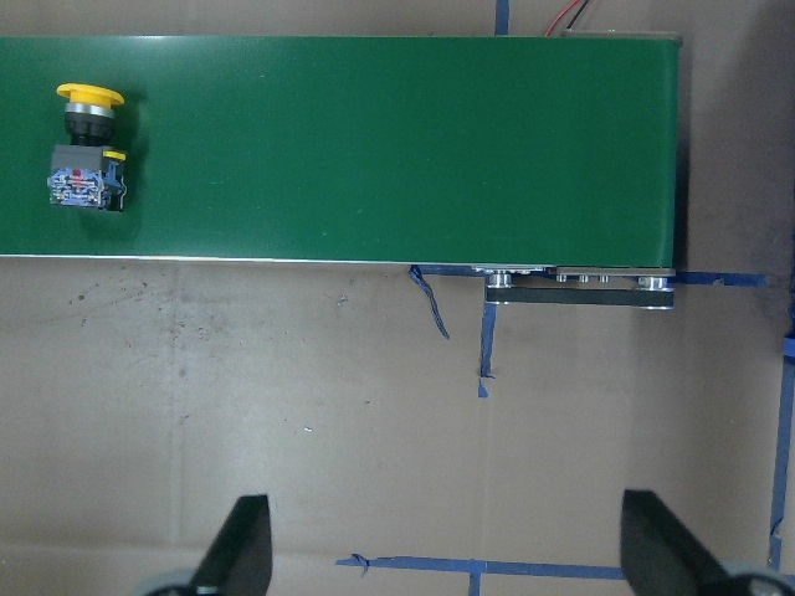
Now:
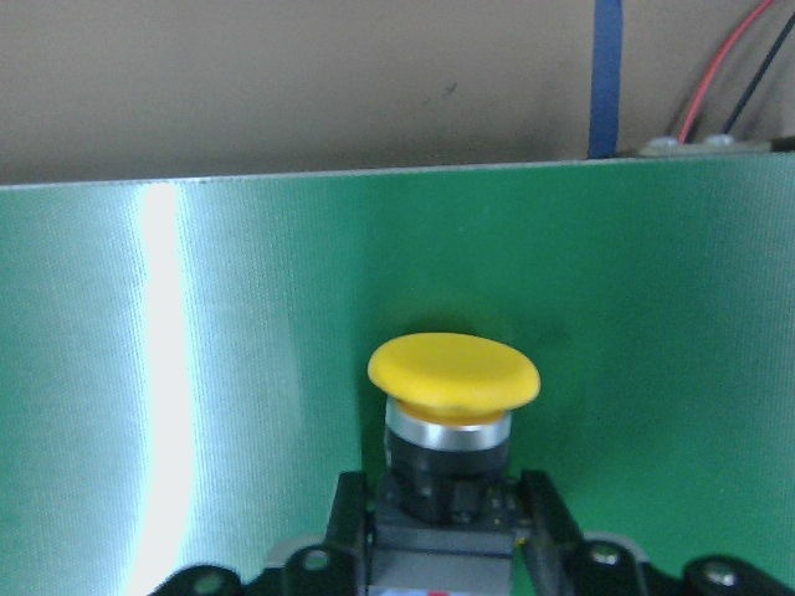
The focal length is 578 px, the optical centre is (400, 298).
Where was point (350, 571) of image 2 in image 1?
on the gripper
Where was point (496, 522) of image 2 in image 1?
on the gripper
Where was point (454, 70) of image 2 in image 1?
[432, 27]
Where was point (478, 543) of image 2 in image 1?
on the gripper
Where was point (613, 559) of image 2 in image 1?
on the gripper
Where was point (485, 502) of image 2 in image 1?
on the gripper
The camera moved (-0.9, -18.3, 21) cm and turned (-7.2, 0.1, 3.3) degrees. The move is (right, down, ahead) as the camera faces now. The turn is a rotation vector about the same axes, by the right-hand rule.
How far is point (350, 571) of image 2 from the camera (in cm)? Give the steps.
Match in image 1: it moves with the camera, so can't triangulate
Depth by eye ≈ 10.7 cm
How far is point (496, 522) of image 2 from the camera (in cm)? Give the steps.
Match in image 1: it moves with the camera, so can't triangulate
Depth by eye ≈ 12.8 cm
